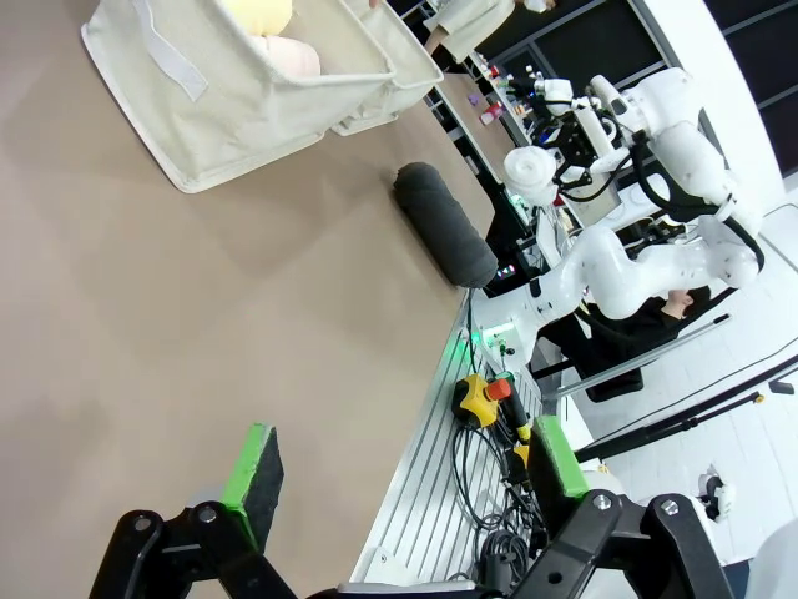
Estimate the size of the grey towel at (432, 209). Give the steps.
Actual span ≈ 21.6 cm
Edges: (404, 166), (483, 286)
Span in the image = √((483 − 404)² + (286 − 166)²) = 144 px
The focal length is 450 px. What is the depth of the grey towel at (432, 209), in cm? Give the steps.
Distance from the camera = focal length × actual span ÷ span in the image = 450 × 21.6 ÷ 144 = 67.5 cm
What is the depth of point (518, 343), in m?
1.052
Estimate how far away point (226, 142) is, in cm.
31.8
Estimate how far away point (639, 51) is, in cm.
343.6
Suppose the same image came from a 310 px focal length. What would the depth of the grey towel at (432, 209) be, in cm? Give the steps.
Distance from the camera = focal length × actual span ÷ span in the image = 310 × 21.6 ÷ 144 = 46.5 cm
